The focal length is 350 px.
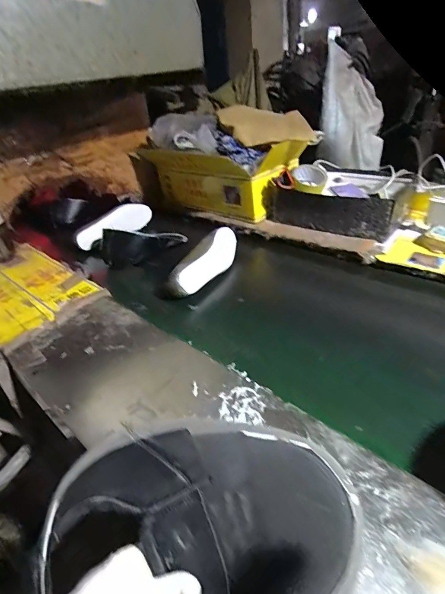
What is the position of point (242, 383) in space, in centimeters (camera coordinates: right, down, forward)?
(2.9, 12.8, 51.3)

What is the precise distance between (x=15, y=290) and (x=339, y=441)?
0.739 metres

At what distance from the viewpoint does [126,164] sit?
3.727 ft

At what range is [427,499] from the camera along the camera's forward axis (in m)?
0.360

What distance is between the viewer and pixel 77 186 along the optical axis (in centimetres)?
108.2

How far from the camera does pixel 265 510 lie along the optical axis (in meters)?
0.296

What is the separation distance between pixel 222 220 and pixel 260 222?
0.416ft

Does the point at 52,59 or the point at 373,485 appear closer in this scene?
the point at 373,485

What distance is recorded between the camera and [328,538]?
0.919ft

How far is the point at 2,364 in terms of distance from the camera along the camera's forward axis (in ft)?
1.938

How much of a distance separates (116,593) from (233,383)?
27.9cm

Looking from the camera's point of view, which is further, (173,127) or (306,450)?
(173,127)

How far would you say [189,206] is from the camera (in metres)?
1.177

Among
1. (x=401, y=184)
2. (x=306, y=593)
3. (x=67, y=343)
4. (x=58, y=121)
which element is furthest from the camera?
(x=58, y=121)

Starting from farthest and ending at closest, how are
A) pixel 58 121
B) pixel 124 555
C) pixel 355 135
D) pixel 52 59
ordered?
1. pixel 355 135
2. pixel 58 121
3. pixel 52 59
4. pixel 124 555

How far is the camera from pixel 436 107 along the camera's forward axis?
199.0 centimetres

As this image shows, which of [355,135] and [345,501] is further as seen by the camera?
[355,135]

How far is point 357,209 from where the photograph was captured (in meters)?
0.819

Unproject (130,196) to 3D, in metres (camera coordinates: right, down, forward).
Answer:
(-0.318, -0.347, 1.193)

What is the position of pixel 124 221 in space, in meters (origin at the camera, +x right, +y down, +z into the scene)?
(-0.304, -0.234, 1.068)

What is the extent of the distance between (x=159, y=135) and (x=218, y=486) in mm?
1021

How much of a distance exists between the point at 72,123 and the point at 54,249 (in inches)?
15.65

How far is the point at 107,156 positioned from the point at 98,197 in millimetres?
136
